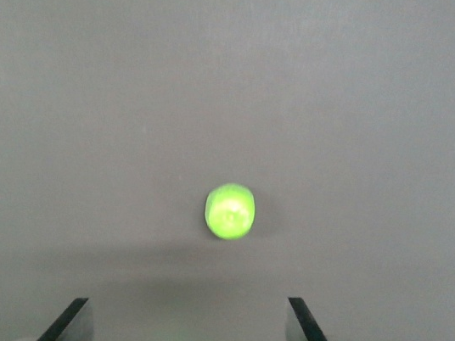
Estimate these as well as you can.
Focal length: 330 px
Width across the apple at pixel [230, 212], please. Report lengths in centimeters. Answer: 6.6cm
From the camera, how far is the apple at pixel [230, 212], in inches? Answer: 16.6in
